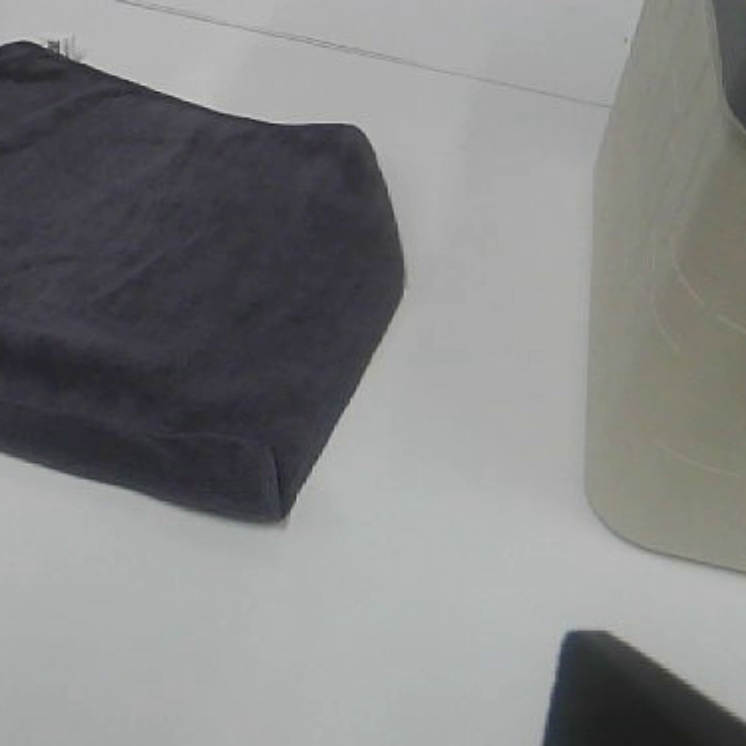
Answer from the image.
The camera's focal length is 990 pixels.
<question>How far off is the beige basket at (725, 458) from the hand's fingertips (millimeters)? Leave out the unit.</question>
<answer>322</answer>
